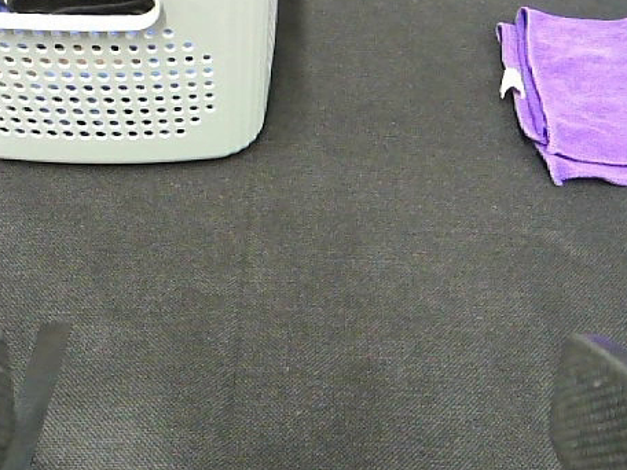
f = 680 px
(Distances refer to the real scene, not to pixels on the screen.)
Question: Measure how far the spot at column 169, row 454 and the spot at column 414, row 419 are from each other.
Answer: Straight-line distance, the spot at column 169, row 454 to the spot at column 414, row 419: 12.5 centimetres.

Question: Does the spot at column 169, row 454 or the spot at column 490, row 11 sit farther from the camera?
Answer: Of the spot at column 169, row 454 and the spot at column 490, row 11, the more remote from the camera is the spot at column 490, row 11.

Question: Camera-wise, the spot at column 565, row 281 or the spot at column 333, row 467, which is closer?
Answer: Comparing how far the spot at column 565, row 281 and the spot at column 333, row 467 are from the camera, the nearer is the spot at column 333, row 467.

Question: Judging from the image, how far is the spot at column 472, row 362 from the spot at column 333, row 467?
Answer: A straight line from the spot at column 472, row 362 to the spot at column 333, row 467 would be 9.4 centimetres long.

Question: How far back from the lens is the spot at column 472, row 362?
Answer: Seen from the camera, the spot at column 472, row 362 lies at a depth of 37.2 centimetres.

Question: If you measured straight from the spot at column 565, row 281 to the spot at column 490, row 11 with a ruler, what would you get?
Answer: The actual distance between the spot at column 565, row 281 and the spot at column 490, row 11 is close to 26.0 centimetres.

